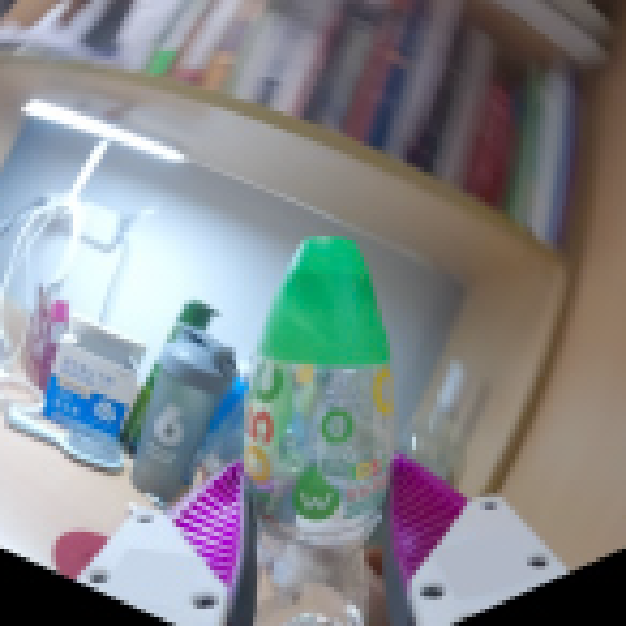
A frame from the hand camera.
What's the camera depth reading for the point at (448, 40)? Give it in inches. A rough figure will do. 14
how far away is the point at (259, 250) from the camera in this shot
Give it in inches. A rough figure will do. 28
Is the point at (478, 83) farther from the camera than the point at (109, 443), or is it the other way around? point at (109, 443)
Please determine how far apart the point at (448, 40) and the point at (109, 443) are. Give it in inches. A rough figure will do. 27
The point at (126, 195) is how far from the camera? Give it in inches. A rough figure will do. 27
